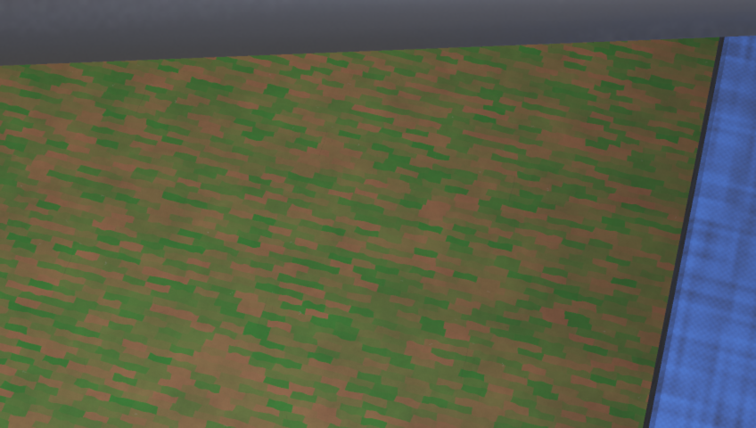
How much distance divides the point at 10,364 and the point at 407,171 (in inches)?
20.73

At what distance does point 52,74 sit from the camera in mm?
1774

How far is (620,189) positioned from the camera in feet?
5.526

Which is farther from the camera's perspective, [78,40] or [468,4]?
[78,40]

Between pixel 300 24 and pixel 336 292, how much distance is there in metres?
1.348

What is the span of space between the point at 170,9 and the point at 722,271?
0.355 m

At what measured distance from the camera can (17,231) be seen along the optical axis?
165.6cm

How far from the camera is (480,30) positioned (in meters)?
0.261

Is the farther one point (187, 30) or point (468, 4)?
point (187, 30)

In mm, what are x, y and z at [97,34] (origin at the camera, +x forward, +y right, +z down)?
(293, -60, -38)

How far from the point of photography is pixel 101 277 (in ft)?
5.329

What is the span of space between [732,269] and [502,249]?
1067 millimetres

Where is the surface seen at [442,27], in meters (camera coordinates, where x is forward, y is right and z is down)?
(0.262, 0.012, -0.036)

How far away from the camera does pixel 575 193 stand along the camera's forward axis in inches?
66.19

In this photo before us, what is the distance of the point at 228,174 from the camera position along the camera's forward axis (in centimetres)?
169.7

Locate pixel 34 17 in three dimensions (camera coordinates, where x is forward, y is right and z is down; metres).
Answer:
(0.296, -0.074, -0.042)

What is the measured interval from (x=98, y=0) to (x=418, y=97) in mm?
1476

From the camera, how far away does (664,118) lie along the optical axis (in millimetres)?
1737

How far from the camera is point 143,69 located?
1778 millimetres

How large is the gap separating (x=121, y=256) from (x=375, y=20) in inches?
55.51

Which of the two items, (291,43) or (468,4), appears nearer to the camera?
(468,4)
